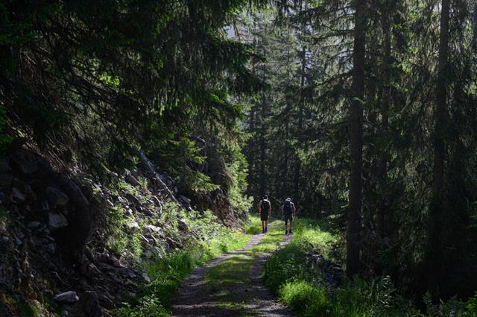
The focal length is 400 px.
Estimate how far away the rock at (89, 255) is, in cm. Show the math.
Endpoints: (84, 248), (94, 261)
Physical size ≈ 32.5 cm
Size in the image = √((94 - 84)² + (261 - 248)²) = 16 px
Distance from the camera = focal length · physical size / size in the image = 400 · 32.5 / 16 = 812.5 cm
